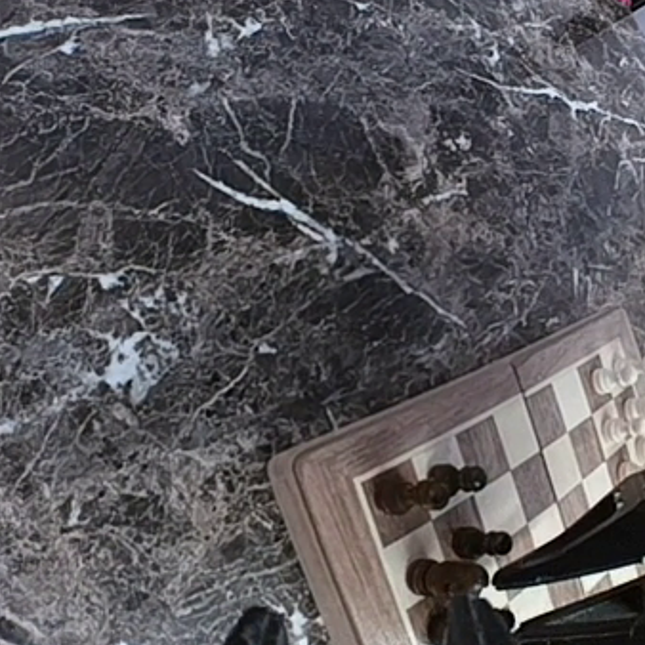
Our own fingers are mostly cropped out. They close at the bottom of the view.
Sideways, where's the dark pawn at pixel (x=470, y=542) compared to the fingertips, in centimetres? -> Lining my fingers up with the dark pawn at pixel (x=470, y=542) takes a sideways move of 4.9 centimetres right.
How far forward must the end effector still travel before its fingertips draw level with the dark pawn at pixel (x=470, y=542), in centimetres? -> The dark pawn at pixel (x=470, y=542) lies ahead of the gripper tips, along the gripper axis, by 14.5 centimetres.
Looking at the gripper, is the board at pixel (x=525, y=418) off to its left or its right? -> The side of the gripper that the board at pixel (x=525, y=418) is on is the right.
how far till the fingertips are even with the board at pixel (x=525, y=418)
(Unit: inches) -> Measured along the approach axis, the fingertips are short of the board at pixel (x=525, y=418) by 8.5 inches.
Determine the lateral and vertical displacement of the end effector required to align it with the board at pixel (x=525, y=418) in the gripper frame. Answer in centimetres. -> In the gripper's own frame, pointing the fingers straight at the board at pixel (x=525, y=418) calls for a shift of 8.8 centimetres right and 11.6 centimetres down.
